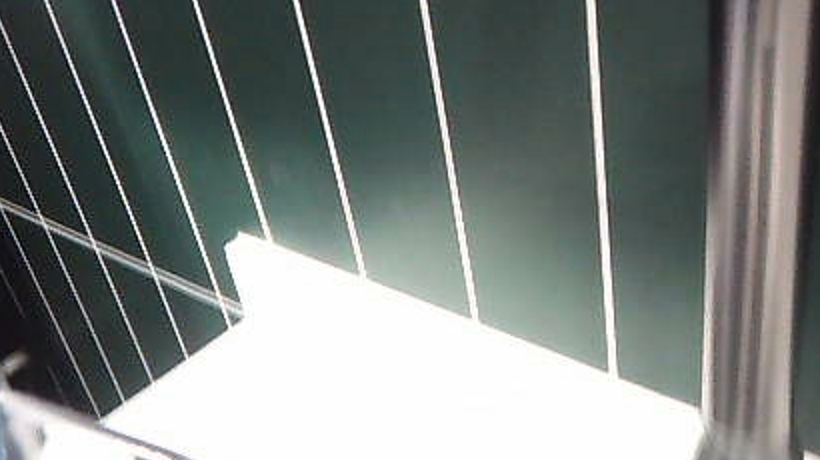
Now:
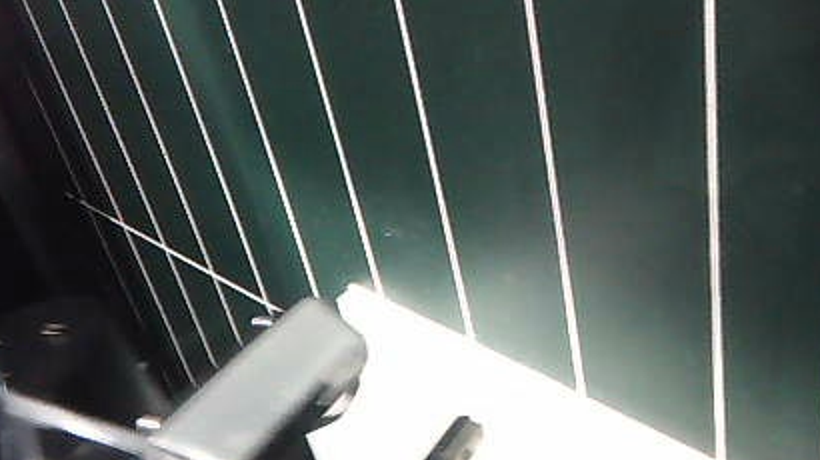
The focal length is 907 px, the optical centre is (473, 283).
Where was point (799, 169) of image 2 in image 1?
[675, 51]
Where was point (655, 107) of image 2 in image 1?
[534, 1]
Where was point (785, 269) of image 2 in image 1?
[666, 162]
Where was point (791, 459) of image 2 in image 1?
[680, 366]
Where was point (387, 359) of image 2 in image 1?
[278, 306]
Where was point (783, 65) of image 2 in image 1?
out of view
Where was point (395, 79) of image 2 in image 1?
[274, 0]
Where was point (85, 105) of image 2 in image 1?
out of view
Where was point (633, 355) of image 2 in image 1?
[524, 276]
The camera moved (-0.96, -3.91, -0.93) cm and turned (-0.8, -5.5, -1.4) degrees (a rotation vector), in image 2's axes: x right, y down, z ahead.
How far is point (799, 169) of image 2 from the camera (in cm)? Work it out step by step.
Same point in image 1: (675, 51)
Lens distortion: small
With the camera's turn undone = (675, 51) rotated by (0.8, 5.5, 1.4) degrees = (776, 37)
Disparity in y = 37 - 169 = -132 px
Pixels from centre = 37 - 283 = -246 px
Depth = (focal length * move down - pixels from centre * move ahead) / disparity = (907 * (-3.91) - (-246) * (-0.93)) / (-132) = (-3546.37 - 228.78) / (-132) = -3775.15 / (-132) = 28.6 cm
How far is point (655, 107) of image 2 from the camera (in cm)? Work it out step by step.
Same point in image 1: (534, 1)
Lens distortion: small
With the camera's turn undone = (534, 1) rotated by (0.8, 5.5, 1.4) degrees = (630, -14)
Disparity in y = -14 - 107 = -121 px
Pixels from centre = -14 - 283 = -297 px
Depth = (focal length * move down - pixels from centre * move ahead) / disparity = (907 * (-3.91) - (-297) * (-0.93)) / (-121) = (-3546.37 - 276.21) / (-121) = -3822.58 / (-121) = 31.6 cm
